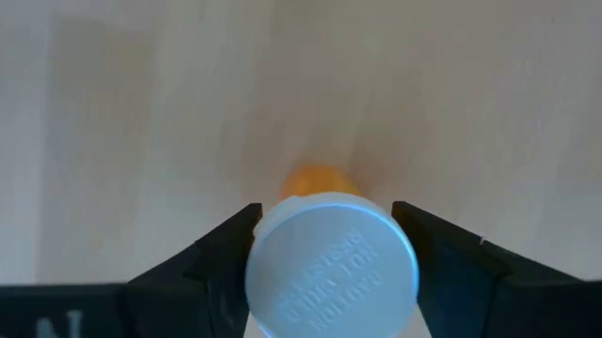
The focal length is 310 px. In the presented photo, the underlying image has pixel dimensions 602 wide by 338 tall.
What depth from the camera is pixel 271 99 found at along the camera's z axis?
13.7cm

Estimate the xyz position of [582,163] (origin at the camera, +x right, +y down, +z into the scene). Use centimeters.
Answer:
(12.8, -0.2, 13.6)

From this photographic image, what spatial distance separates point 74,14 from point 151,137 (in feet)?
0.21

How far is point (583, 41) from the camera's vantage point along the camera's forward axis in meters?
0.13

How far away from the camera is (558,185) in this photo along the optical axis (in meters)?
0.14

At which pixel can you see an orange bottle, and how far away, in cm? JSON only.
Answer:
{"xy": [331, 268], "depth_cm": 7.8}

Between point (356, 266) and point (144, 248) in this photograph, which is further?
point (144, 248)

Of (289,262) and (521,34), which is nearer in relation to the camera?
(289,262)

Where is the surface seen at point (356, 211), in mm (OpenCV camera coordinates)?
(14, 11, 76)

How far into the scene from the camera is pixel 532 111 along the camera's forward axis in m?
0.13

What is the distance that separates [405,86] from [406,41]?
0.062 ft

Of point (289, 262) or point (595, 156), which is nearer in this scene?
point (289, 262)

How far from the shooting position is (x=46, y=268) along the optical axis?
0.520ft

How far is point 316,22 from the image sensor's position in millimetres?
130

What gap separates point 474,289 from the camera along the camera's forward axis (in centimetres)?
6.6

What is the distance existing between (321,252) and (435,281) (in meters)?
0.03

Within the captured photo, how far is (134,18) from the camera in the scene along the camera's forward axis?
0.13 metres

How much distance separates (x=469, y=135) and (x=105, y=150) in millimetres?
171
